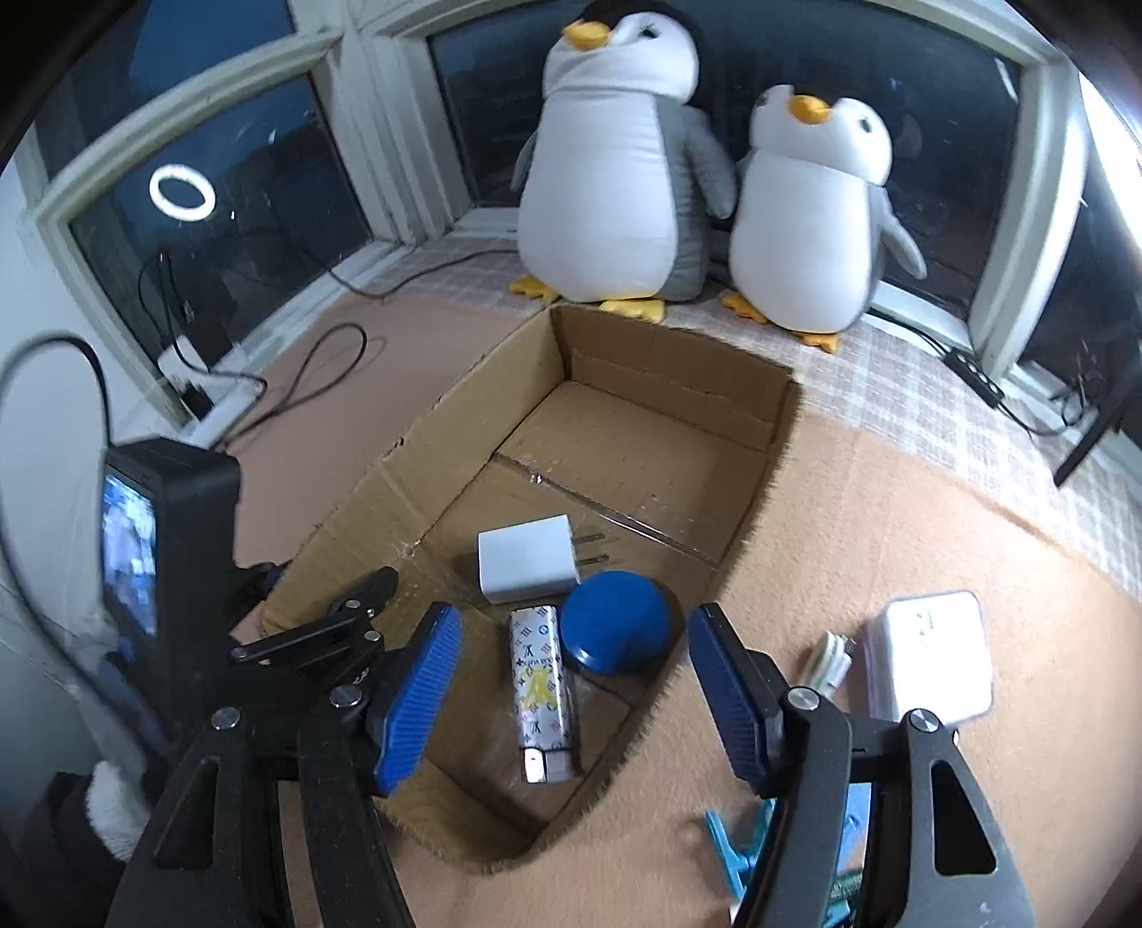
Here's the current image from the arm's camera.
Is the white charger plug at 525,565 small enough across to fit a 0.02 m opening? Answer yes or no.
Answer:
No
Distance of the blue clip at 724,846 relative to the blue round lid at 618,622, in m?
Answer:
Looks like 0.116 m.
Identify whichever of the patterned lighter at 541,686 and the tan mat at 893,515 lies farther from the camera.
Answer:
Probably the tan mat.
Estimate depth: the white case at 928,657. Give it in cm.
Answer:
Looks like 15.0 cm.
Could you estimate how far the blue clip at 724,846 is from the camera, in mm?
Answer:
134 mm, roughly.
